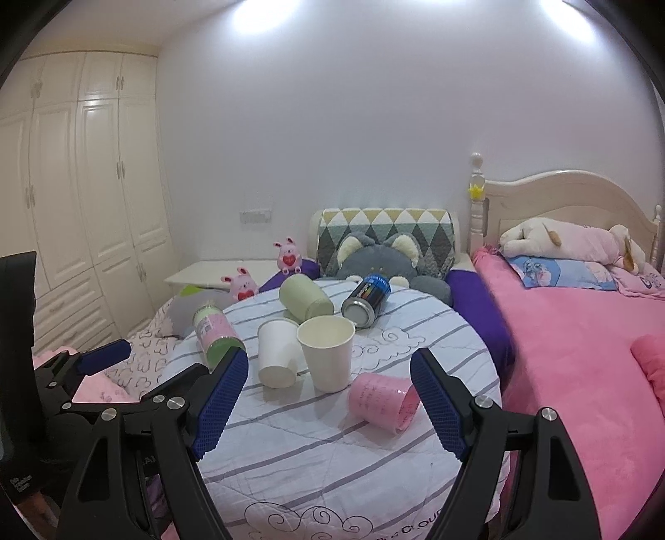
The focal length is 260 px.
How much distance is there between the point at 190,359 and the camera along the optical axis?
1.277ft

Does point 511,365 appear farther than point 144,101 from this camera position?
No

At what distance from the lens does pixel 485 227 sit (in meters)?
1.111

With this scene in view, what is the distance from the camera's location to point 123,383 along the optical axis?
84.1 cm

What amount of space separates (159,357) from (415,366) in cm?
131.1

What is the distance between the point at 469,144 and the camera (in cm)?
97.5

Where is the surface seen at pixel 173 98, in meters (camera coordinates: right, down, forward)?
(-1.200, -1.446, 1.313)

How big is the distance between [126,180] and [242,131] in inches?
39.71

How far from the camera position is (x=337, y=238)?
3.965 feet

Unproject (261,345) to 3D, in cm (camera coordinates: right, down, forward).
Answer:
(-9.4, 8.6, 34.6)

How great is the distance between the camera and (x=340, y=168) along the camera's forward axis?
1.248 metres

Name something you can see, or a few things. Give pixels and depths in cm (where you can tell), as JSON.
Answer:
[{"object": "pink plastic cup", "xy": [384, 401], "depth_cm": 23.8}, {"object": "pink bed", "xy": [582, 332]}, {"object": "wardrobe", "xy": [83, 187]}]

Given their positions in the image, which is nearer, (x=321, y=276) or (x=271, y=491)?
(x=271, y=491)

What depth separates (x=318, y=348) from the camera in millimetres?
281

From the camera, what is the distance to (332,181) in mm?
1292

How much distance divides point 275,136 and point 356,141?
1.551 feet

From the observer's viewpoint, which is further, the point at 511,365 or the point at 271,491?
the point at 511,365

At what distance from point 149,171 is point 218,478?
2.195m
